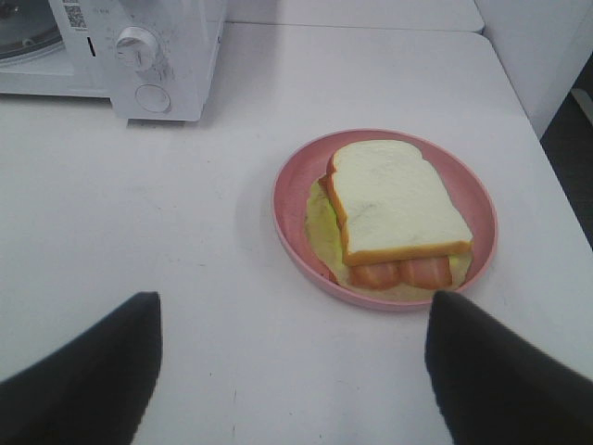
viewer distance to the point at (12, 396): 71mm.
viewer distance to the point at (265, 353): 364mm.
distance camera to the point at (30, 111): 539mm.
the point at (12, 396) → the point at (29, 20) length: 580mm.
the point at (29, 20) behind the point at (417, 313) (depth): 140mm.
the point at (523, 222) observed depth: 461mm.
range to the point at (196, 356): 360mm.
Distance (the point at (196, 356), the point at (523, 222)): 333mm.
